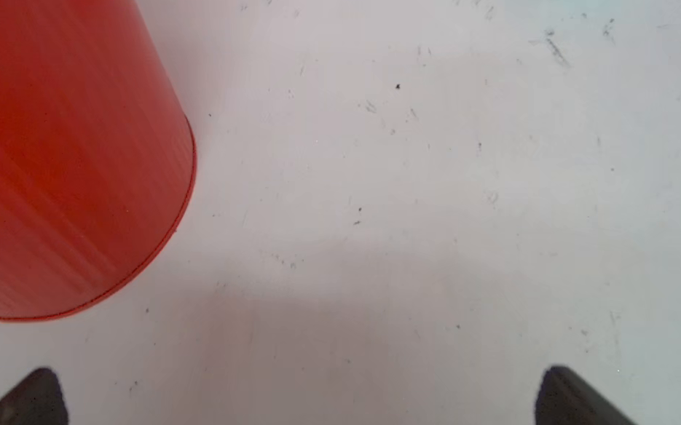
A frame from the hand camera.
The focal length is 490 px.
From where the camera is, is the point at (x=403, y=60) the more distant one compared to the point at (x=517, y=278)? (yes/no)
yes
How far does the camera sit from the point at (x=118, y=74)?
I'd estimate 12.9 cm.
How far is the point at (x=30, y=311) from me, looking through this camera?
I'd say 16.3 cm.
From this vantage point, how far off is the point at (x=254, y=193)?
The point at (x=254, y=193) sits about 19.1 cm away.
